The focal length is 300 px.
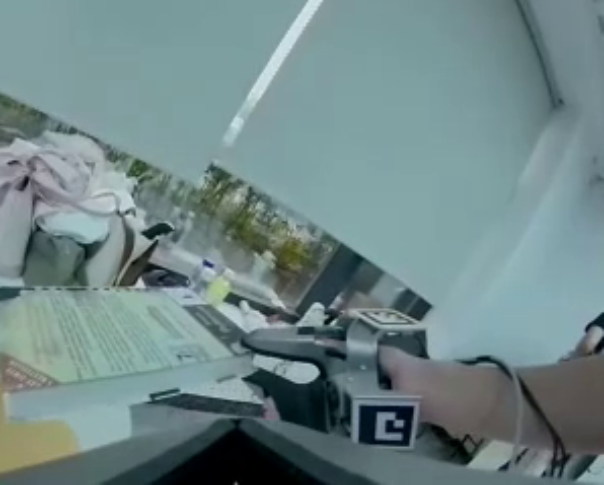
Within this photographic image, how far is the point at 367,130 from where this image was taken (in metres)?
1.164

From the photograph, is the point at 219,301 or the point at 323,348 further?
the point at 219,301

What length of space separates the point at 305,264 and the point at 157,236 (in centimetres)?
96.3

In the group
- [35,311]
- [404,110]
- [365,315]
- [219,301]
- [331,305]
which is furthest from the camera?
[331,305]

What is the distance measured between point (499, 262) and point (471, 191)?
1.315 feet

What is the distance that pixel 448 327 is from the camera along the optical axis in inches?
70.21

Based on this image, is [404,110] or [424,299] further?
[424,299]

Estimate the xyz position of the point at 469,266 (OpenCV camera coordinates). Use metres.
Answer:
(0.997, 0.130, 1.771)

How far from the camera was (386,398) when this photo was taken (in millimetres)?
220

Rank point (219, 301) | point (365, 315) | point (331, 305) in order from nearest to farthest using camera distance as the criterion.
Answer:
point (365, 315) → point (219, 301) → point (331, 305)

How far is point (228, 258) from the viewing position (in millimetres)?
1572

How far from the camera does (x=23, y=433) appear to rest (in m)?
0.394

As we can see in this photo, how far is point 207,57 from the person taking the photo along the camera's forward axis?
0.790 m

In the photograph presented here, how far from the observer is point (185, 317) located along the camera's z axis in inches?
12.71

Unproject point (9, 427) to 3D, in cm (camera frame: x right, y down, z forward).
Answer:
(-58.6, 37.7, 37.9)

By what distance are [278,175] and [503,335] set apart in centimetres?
188.6

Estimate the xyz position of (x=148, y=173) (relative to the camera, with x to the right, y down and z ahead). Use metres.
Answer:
(-0.659, -0.317, 1.223)

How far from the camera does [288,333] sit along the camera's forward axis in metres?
0.309

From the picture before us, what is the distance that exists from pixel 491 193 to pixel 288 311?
50.34 inches

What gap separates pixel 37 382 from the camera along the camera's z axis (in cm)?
15.0

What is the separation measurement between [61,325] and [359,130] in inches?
44.94

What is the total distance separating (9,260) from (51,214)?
162 millimetres

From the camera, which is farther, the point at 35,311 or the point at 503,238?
the point at 503,238
